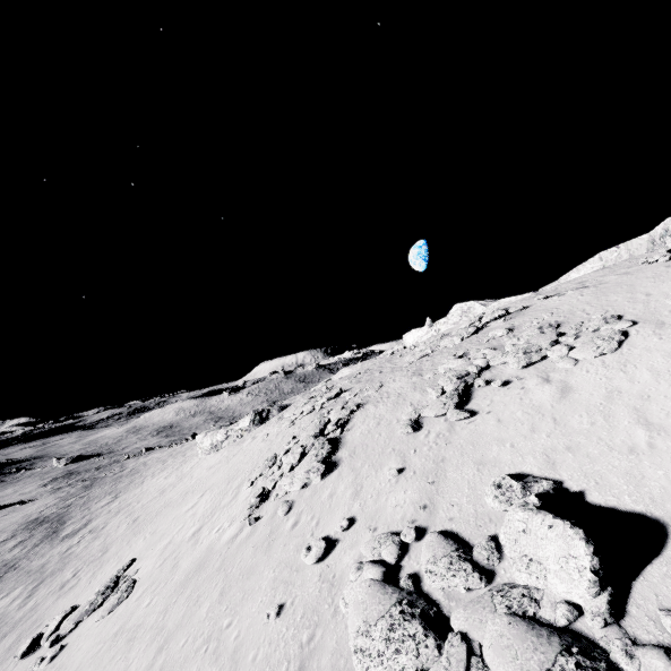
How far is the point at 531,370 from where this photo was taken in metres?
15.4

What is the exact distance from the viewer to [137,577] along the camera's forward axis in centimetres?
1872

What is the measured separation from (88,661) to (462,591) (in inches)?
592

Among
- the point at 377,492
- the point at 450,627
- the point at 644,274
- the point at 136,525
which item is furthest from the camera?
the point at 136,525

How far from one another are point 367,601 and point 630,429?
882 centimetres

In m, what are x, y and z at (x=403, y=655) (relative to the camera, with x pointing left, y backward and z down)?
(-1.47, -7.79, 6.88)

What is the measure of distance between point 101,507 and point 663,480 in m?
45.8

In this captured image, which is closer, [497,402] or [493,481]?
[493,481]

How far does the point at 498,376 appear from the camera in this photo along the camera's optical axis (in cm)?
1646

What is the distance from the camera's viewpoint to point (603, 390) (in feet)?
39.8

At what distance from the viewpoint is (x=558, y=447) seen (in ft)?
36.3

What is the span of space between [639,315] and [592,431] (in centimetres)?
716

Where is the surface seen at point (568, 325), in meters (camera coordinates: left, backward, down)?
(-11.21, -17.03, -0.47)

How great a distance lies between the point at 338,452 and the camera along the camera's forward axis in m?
17.9

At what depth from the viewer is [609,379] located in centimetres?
1247

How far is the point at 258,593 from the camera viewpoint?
12185 millimetres

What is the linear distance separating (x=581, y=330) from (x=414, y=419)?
8475 millimetres

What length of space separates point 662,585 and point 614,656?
5.83 ft

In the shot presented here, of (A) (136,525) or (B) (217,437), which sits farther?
(B) (217,437)

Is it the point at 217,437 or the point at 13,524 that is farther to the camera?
the point at 13,524

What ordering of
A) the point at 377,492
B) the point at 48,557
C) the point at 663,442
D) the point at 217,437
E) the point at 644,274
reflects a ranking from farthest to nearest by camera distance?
the point at 217,437 > the point at 48,557 > the point at 644,274 > the point at 377,492 > the point at 663,442

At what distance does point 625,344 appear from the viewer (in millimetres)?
13591

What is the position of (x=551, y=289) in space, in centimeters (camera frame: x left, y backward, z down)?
(-1507, -2470, -319)
